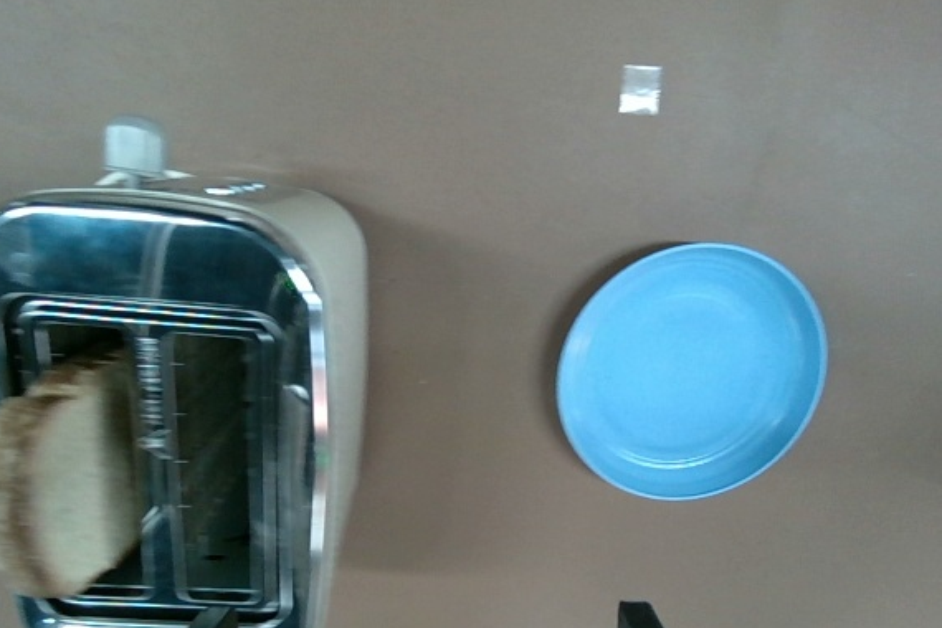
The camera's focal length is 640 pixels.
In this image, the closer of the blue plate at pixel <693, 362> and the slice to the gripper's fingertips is the slice.
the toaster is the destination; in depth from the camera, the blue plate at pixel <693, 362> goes closer
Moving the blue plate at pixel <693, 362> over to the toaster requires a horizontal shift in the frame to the left.
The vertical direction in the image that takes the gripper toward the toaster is up.
